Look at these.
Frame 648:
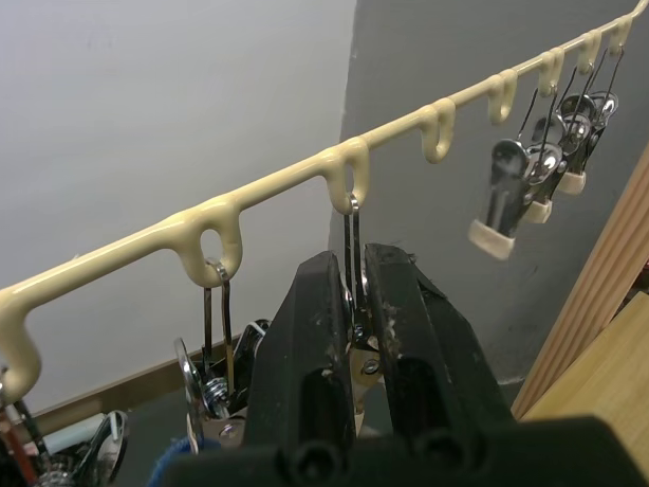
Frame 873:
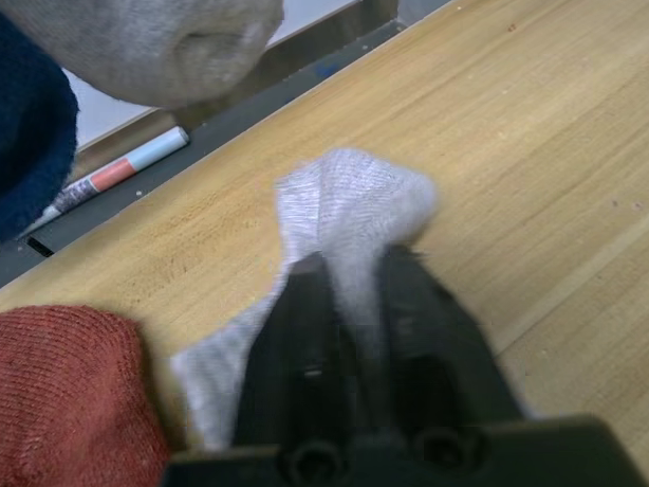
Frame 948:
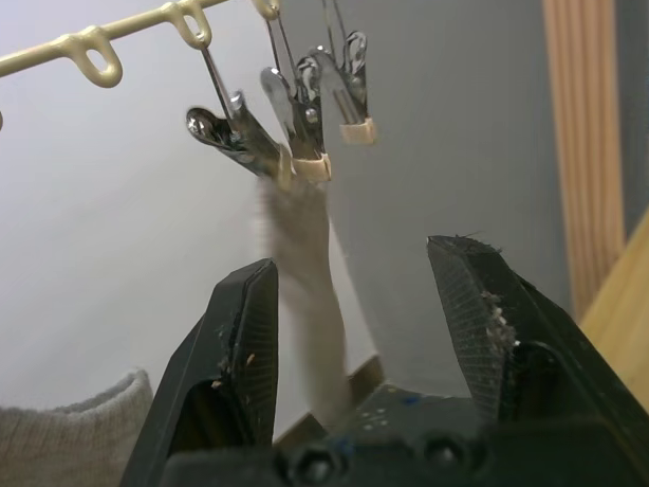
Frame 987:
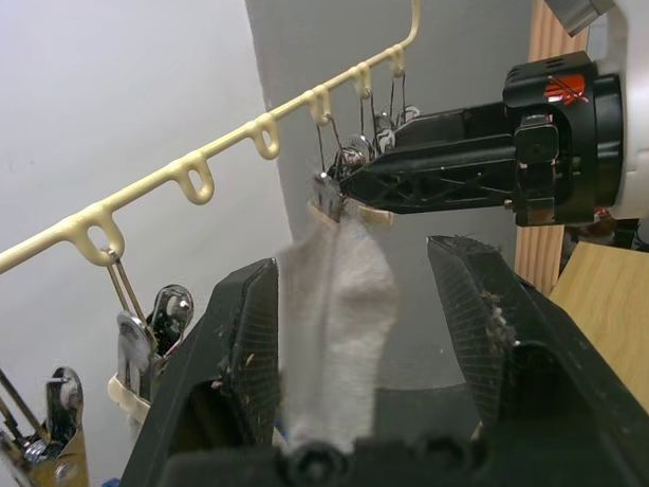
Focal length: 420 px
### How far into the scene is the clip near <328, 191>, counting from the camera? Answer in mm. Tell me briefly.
About 178 millimeters from the camera.

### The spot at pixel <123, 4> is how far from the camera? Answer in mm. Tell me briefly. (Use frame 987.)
644 millimeters, roughly.

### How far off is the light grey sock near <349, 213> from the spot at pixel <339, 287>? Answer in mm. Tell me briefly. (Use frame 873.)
It's about 22 millimeters.

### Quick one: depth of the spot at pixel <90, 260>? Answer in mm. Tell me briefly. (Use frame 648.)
Its depth is about 80 millimeters.

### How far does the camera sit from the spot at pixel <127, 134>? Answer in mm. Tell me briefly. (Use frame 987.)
Roughly 696 millimeters.

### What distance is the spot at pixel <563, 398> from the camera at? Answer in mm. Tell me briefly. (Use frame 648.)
It's roughly 349 millimeters from the lens.

